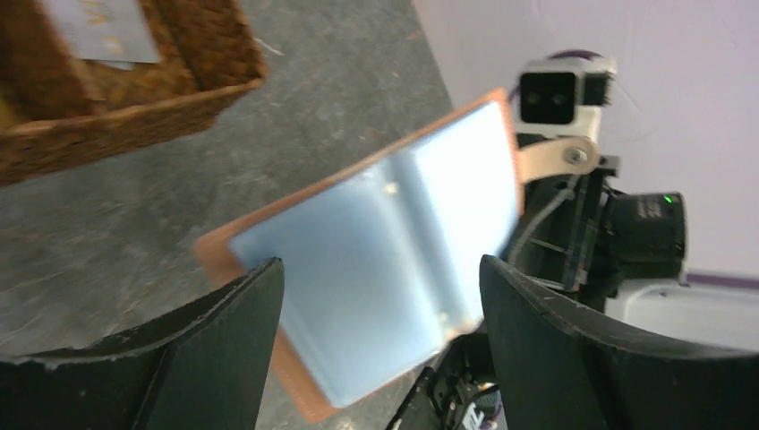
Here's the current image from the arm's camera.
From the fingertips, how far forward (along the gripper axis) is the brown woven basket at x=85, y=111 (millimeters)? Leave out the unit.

72

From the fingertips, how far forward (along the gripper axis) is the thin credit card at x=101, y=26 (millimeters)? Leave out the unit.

173

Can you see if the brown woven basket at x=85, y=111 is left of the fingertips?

yes

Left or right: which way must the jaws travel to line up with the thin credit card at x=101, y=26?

left

